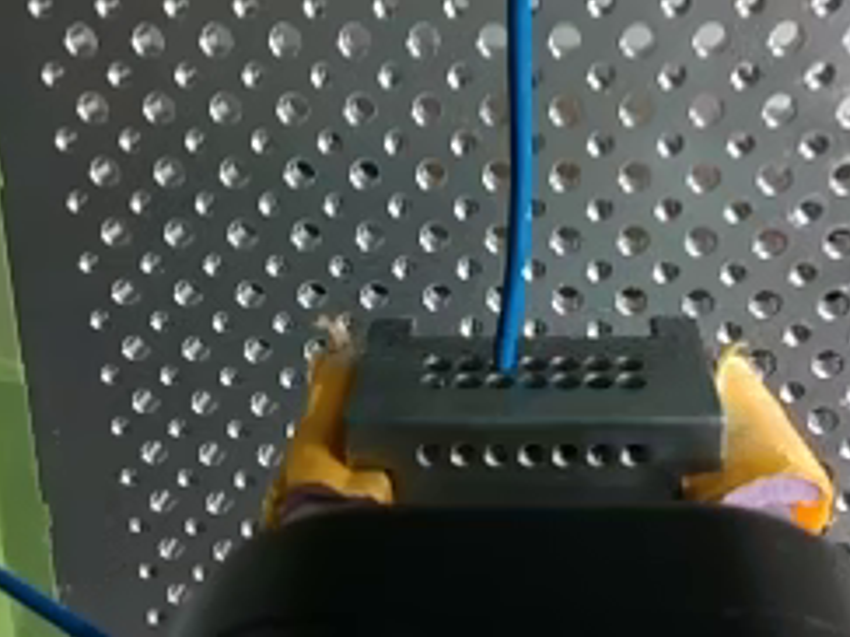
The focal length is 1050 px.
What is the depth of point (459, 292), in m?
0.326
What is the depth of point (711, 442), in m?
0.117
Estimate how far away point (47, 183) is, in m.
0.324
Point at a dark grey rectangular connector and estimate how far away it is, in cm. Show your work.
Position in the image: (585, 428)
Opposite edges: (348, 411), (718, 411)
Span in pixels = 718 - 348 = 370 px
True span ≈ 4.2 cm
Distance from the camera = focal length × true span / span in pixels = 1050 × 4.2 / 370 = 11.9 cm
